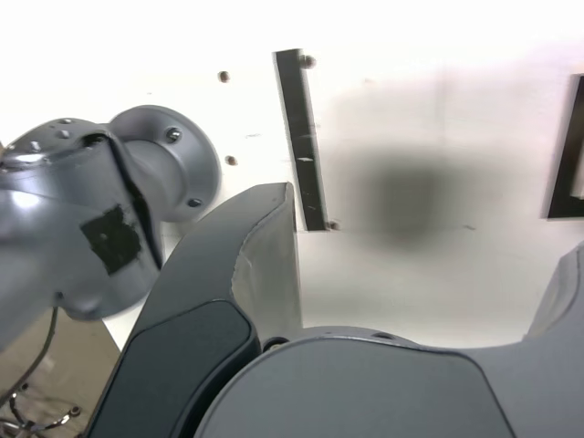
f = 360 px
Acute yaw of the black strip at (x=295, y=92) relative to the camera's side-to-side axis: 80°
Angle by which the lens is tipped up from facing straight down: 33°
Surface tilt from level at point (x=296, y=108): 0°
